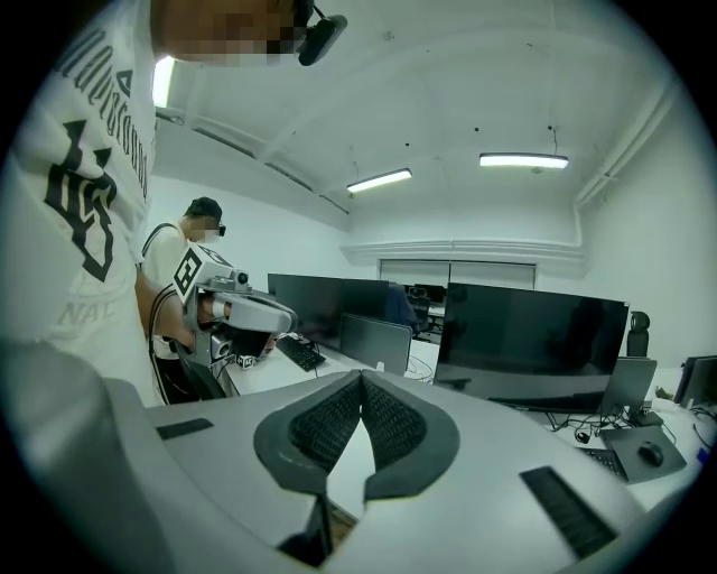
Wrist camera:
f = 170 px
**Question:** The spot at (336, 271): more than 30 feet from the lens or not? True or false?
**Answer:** false

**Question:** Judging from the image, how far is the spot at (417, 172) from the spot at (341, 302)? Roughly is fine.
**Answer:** 11 feet

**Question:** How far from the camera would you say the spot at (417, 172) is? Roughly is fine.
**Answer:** 9 feet

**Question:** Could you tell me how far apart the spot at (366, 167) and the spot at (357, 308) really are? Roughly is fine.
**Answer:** 10 feet

